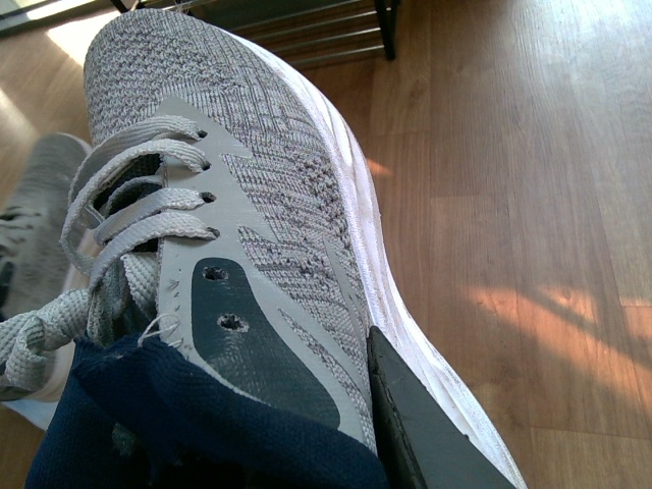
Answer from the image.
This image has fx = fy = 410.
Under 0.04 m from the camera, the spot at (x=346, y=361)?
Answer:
no
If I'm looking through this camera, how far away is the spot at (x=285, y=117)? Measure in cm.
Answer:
12.5 cm
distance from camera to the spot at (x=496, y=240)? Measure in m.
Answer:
0.550 m
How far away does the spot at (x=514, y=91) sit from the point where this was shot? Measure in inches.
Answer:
25.0 in
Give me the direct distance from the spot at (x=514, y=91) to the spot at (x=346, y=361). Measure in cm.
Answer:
68.7 cm
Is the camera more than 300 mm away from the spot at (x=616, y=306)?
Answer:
yes
